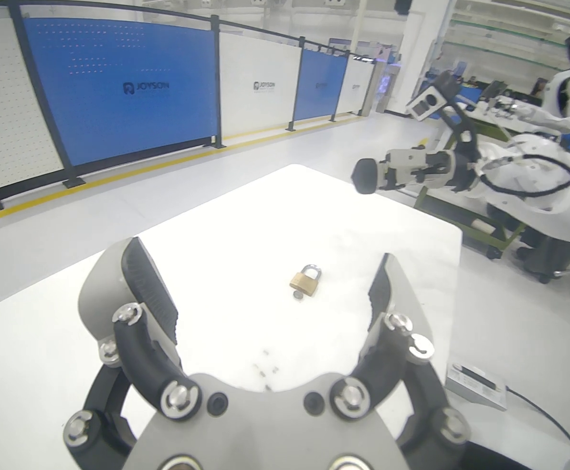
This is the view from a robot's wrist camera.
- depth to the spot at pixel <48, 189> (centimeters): 153
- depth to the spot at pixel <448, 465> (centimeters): 5
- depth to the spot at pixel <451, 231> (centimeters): 65
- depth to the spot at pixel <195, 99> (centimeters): 214
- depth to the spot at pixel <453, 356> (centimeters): 93
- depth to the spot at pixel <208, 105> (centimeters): 229
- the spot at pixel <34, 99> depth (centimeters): 124
